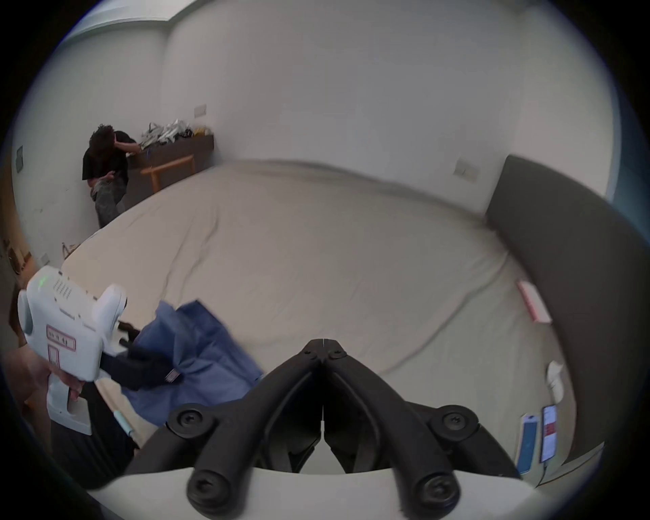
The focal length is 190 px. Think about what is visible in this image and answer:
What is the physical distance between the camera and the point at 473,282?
480mm

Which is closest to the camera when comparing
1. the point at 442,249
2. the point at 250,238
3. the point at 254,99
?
the point at 250,238

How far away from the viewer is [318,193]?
845 mm

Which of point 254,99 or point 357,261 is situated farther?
point 254,99

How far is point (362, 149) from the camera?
3.580 feet

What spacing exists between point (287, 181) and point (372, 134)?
0.627 m

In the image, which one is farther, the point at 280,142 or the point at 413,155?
the point at 280,142

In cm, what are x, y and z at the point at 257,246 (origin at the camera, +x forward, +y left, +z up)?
(49.9, 18.3, 3.7)

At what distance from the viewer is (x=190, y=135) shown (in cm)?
110.1

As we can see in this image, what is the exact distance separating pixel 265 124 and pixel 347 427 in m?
1.577

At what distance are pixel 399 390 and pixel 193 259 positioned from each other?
546mm

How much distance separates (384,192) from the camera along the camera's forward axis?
97.0 centimetres

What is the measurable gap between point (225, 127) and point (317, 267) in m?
1.566

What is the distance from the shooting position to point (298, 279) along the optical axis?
42.6 centimetres

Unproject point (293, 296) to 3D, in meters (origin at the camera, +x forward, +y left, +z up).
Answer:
(0.388, 0.065, -0.074)

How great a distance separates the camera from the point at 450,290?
44.6 centimetres

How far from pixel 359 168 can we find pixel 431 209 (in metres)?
0.550

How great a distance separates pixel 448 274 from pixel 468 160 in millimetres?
954

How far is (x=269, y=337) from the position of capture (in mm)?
311

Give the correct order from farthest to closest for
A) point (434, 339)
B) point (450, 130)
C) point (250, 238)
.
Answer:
point (450, 130) > point (250, 238) > point (434, 339)

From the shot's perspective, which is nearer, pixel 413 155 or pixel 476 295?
pixel 476 295

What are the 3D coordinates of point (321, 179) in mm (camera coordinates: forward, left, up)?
(1023, 22, 458)

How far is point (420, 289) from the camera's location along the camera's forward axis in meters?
0.441
